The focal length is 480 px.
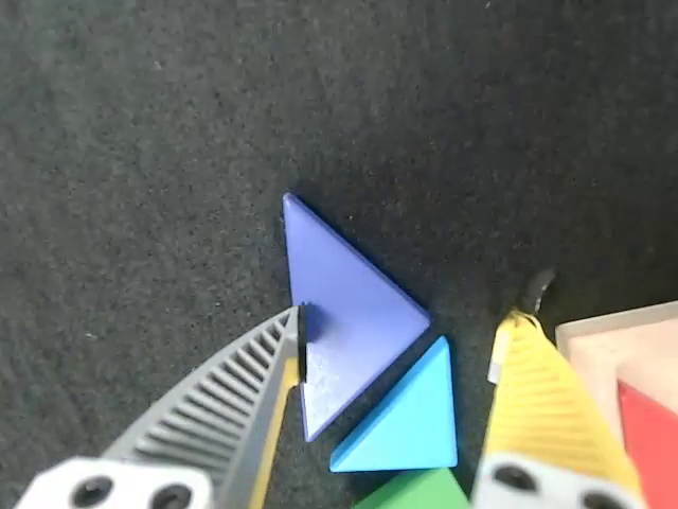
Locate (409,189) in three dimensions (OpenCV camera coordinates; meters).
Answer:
(0.019, -0.014, 0.112)

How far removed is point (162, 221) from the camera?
0.393ft

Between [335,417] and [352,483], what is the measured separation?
0.063ft

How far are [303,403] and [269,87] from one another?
8.0 centimetres

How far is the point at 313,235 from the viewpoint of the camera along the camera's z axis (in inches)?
4.60

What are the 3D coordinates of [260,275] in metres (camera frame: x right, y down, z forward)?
(-0.017, 0.007, 0.121)

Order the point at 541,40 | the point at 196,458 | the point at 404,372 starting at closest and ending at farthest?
the point at 196,458, the point at 541,40, the point at 404,372

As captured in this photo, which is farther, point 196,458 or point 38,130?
point 38,130

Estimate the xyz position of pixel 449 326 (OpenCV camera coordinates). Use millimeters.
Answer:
(30, 19, 119)

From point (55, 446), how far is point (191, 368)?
4.9cm

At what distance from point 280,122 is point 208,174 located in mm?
22

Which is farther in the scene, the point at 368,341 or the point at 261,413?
the point at 368,341

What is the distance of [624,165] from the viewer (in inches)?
4.17

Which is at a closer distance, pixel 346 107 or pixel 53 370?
pixel 346 107

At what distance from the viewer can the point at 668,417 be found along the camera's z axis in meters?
0.12

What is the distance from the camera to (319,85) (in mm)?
109

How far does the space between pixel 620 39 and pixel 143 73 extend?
0.10 meters

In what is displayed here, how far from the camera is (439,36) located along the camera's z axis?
0.339 ft

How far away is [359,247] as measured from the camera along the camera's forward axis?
11.7cm

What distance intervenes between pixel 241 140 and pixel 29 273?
0.220 feet

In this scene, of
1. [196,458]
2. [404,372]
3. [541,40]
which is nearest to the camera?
[196,458]

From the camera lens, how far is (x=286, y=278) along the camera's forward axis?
12.1cm

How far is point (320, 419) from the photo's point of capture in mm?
125
